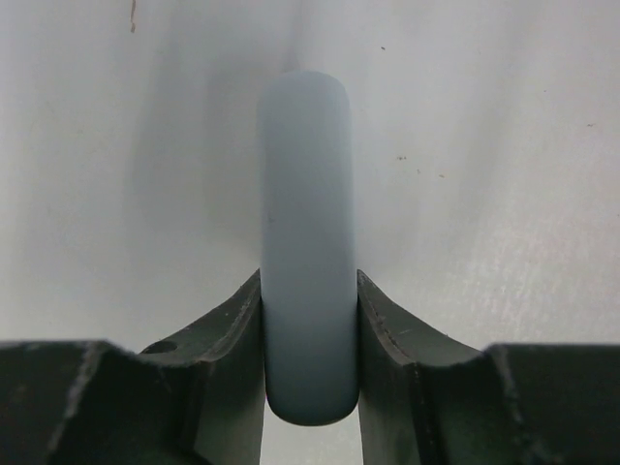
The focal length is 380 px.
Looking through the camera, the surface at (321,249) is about eleven centimetres away.
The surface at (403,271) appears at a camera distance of fifteen centimetres.
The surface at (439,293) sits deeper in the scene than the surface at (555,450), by twelve centimetres.
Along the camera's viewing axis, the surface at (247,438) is nine centimetres out.
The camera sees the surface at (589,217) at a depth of thirteen centimetres.
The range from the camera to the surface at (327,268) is eleven centimetres.
